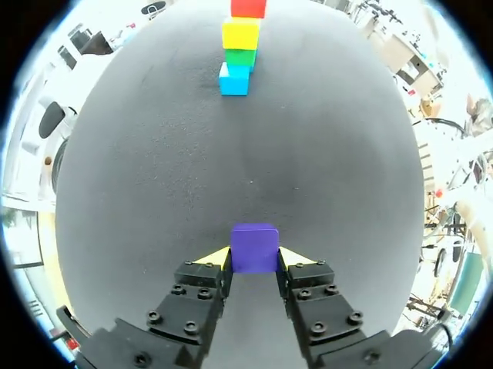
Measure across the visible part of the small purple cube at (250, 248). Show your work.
True span ≈ 3.1 cm
Opposite edges: (231, 248), (278, 248)
Apparent span = 278 - 231 = 47 px
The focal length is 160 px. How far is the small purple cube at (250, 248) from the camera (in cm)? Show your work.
Depth = focal length * true span / apparent span = 160 * 3.1 / 47 = 10.6 cm
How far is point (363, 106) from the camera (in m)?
0.183
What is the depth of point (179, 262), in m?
0.136
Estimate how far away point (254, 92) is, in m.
0.170
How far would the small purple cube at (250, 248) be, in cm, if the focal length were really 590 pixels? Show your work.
Depth = focal length * true span / apparent span = 590 * 3.1 / 47 = 38.9 cm
